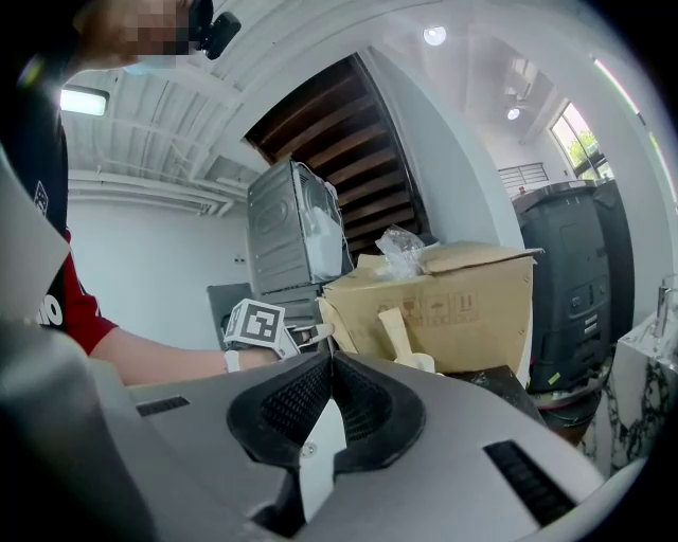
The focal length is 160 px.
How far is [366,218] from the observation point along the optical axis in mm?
2148

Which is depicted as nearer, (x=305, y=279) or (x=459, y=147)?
(x=459, y=147)

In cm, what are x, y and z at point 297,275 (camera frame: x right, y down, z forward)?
(-22.1, 2.8, 86.1)

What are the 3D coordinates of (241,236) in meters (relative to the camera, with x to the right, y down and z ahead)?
(-1.602, -0.566, 2.398)

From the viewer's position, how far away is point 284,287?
0.908 metres

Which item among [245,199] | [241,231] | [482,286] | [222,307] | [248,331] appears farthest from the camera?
[241,231]

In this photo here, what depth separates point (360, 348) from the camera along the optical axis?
42.5 centimetres

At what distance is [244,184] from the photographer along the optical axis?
174.5 centimetres

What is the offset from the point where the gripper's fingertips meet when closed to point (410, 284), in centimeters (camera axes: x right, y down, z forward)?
(16.5, -2.4, 22.1)

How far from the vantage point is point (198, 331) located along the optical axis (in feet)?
5.049

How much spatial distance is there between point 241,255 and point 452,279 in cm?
272.7

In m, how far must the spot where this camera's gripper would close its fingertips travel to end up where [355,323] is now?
0.330

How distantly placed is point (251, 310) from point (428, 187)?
1700 mm

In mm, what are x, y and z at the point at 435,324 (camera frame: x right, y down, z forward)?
(218, 119, 312)

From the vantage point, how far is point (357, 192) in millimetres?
1821

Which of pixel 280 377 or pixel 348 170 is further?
pixel 348 170

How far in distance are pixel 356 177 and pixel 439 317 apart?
5.802 feet

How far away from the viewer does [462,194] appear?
1.961ft

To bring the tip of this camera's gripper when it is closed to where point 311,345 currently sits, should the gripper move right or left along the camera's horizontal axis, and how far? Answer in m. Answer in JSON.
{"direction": "left", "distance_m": 0.041}

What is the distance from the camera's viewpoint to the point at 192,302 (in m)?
1.576

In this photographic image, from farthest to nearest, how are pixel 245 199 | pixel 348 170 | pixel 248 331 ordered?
1. pixel 245 199
2. pixel 348 170
3. pixel 248 331

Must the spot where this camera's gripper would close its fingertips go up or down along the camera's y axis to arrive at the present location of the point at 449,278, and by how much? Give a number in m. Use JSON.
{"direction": "up", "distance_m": 0.036}

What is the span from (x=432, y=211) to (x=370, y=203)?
31.79 inches

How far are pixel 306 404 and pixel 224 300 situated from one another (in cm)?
228.4

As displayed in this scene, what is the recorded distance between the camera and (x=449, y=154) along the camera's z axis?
1.833 feet

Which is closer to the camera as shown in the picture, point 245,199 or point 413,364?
point 413,364

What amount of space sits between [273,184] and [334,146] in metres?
0.968
